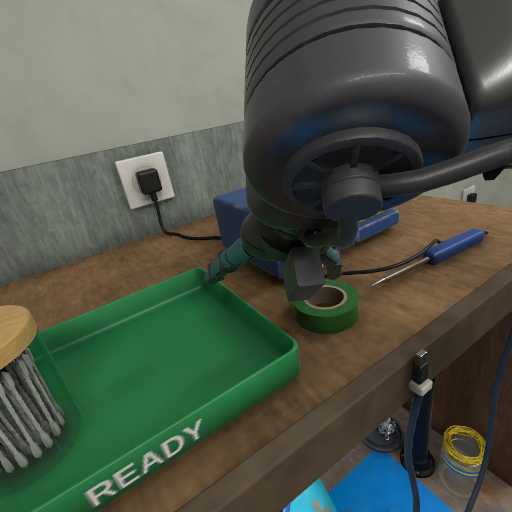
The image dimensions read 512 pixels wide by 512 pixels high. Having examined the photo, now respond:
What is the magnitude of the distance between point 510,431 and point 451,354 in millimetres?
473

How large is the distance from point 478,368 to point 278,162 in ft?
2.23

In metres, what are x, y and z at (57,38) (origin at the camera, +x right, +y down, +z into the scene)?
(-0.311, -0.341, 0.509)

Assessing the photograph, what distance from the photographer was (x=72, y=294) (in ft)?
1.45

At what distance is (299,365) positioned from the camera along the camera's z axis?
24.6 centimetres

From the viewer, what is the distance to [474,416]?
633 millimetres

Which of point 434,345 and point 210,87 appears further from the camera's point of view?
point 210,87

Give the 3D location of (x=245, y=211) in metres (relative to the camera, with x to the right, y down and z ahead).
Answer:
(-0.012, -0.052, 0.376)

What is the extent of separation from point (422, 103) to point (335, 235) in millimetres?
47

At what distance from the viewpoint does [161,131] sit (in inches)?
24.81

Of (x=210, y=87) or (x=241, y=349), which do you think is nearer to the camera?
(x=241, y=349)

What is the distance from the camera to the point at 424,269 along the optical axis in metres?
0.36

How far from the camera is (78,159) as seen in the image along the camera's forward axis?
0.52 meters

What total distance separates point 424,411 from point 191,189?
0.60m

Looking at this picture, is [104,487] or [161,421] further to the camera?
[161,421]

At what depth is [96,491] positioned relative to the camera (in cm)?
17.9

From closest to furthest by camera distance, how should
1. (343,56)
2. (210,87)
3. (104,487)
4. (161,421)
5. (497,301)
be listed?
(343,56) → (104,487) → (161,421) → (497,301) → (210,87)

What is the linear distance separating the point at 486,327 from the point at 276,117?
32.9 centimetres

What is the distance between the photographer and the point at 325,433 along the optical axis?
20.6 centimetres

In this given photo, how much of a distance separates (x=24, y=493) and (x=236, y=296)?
0.20 meters

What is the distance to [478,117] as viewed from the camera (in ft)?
0.27

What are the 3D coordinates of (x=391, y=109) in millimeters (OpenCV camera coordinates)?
(29, -31, 69)

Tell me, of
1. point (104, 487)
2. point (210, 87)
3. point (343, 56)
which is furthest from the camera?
point (210, 87)
